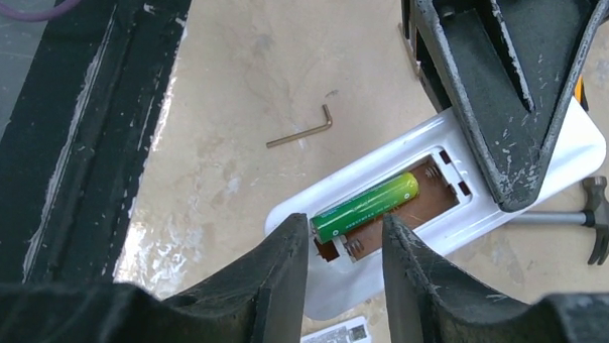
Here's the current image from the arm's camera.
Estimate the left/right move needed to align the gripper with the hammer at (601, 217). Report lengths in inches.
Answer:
right 9.1
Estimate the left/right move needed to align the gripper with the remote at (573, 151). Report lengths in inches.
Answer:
right 3.3
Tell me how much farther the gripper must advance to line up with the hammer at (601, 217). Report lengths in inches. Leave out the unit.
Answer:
5.6
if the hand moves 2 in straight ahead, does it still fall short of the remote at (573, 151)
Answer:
no
